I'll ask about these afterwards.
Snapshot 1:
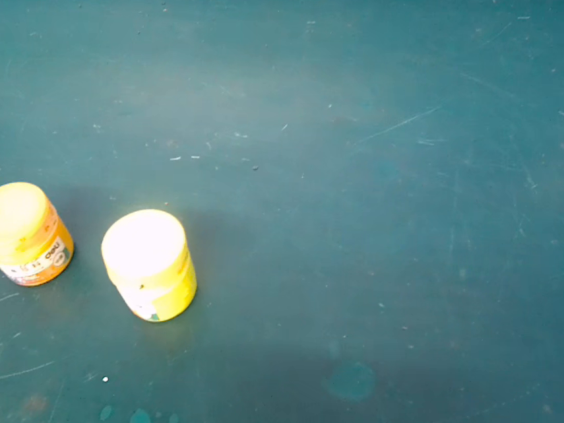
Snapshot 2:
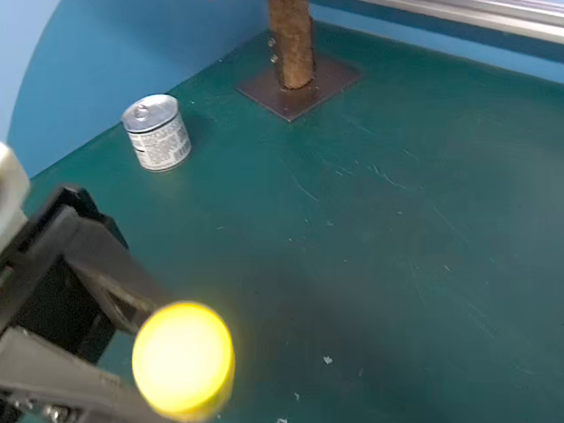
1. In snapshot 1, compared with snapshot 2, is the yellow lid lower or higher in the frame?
Higher
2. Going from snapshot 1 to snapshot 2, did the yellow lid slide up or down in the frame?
Down
